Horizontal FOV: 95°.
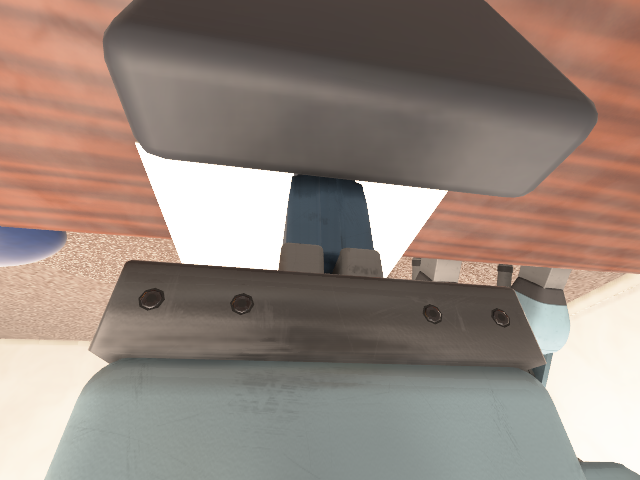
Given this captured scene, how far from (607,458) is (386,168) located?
309.0cm

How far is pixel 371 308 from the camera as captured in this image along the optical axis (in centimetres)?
6.7

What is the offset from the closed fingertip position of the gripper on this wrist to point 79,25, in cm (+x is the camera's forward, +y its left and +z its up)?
(4.7, 14.1, 9.9)

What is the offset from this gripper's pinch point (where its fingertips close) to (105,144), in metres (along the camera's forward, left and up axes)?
(0.113, 0.173, 0.050)

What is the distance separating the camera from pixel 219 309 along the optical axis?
2.40 inches

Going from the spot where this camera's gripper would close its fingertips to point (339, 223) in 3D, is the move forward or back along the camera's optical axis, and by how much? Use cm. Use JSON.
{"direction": "back", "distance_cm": 3.9}

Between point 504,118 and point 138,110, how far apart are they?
0.09 m

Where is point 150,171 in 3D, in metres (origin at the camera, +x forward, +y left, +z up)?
(0.261, 0.149, 0.060)

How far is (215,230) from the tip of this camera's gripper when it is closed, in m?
0.23

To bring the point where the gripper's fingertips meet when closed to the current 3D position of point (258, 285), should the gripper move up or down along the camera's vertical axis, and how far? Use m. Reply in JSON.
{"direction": "down", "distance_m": 0.037}

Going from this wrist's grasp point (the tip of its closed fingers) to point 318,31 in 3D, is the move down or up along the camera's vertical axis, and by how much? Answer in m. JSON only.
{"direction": "up", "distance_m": 0.026}

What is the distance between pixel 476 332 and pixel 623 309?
278.7 centimetres

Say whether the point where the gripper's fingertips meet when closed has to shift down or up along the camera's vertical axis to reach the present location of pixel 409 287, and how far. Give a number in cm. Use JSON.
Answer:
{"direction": "down", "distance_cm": 3.9}

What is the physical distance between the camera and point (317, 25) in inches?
3.09

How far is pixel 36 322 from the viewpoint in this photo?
2391mm

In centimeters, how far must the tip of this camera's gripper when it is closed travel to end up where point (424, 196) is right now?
19.7

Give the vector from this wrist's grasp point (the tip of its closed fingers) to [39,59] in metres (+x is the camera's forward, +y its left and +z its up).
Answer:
(0.061, 0.178, 0.088)

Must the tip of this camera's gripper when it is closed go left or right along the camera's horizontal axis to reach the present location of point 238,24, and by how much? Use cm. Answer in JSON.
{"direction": "left", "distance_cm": 1.8}

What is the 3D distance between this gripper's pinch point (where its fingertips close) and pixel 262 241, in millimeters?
232

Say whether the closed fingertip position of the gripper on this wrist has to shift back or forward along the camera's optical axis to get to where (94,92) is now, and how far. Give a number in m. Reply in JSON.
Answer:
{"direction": "forward", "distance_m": 0.079}
